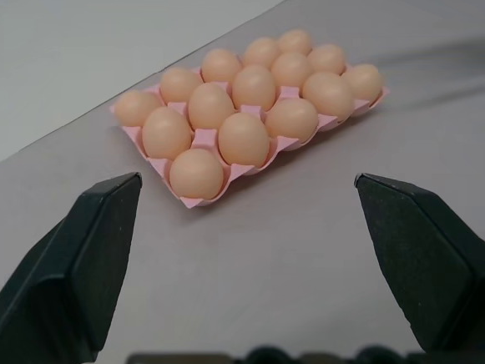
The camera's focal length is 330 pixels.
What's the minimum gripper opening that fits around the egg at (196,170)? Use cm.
Approximately 3.8 cm

